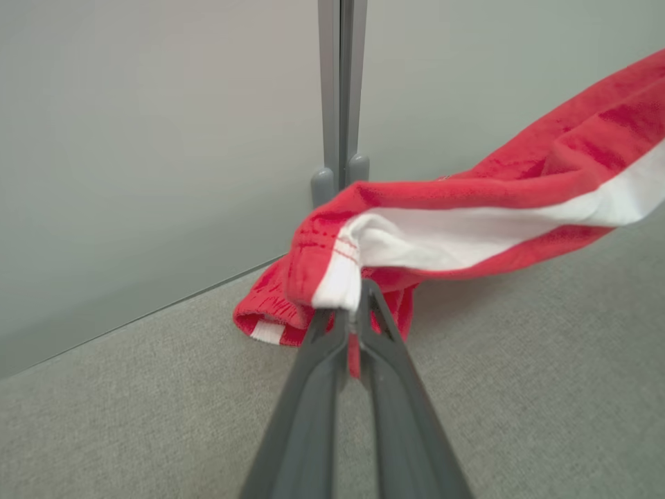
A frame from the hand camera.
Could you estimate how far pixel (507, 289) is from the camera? 26.9 centimeters
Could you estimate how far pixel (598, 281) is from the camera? 27.2 centimeters
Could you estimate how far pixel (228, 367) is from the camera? 23.7 centimeters
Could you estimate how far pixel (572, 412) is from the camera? 20.5 centimeters
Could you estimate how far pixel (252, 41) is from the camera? 37.1 centimeters
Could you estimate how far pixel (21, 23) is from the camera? 27.7 centimeters
